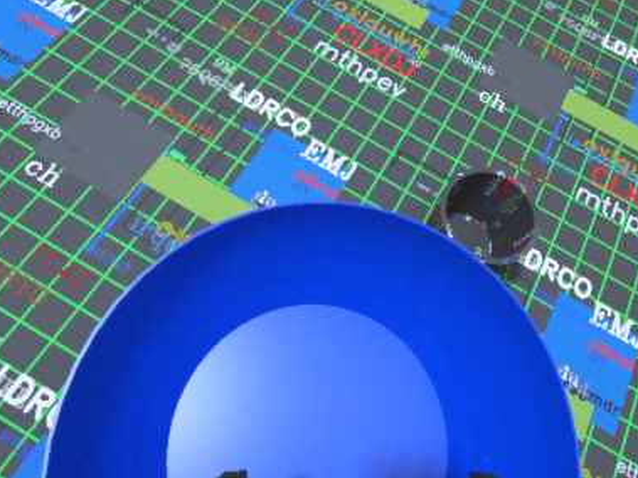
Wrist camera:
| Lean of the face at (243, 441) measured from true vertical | 90° |
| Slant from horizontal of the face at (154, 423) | 62° |
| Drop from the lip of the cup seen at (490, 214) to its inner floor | 4.1 cm |
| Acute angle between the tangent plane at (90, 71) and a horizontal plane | 0° |
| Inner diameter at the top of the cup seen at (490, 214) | 4.3 cm |
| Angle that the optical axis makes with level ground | 69° |
